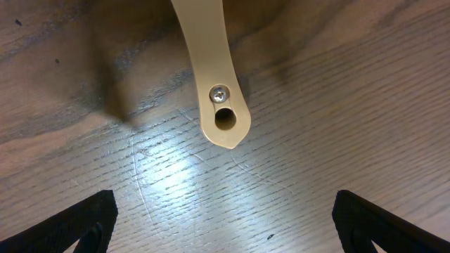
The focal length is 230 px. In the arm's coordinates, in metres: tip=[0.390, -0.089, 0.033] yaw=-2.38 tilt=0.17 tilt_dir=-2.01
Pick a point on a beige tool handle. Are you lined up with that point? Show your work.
Beige tool handle: at (226, 119)
Spot straight below the gripper: (211, 157)
Offset right in the picture ≈ 0.006 m
Offset up in the picture ≈ 0.028 m
Picture right, in the arm's axes = (cos(yaw), sin(yaw)) = (cos(-2.38), sin(-2.38)) = (-0.724, -0.690)
Picture up, in the arm's axes = (-sin(yaw), cos(yaw)) = (0.690, -0.724)
Move = offset right * picture right + offset up * picture up = 0.006 * (-0.724, -0.690) + 0.028 * (0.690, -0.724) = (0.015, -0.024) m
New position = tip + move = (0.390, -0.089) + (0.015, -0.024) = (0.405, -0.113) m
Distance to move = sqrt(0.015^2 + (-0.024)^2) = 0.028 m
Lined up (within 0.02 m)? 0.028 >= 0.02, so no
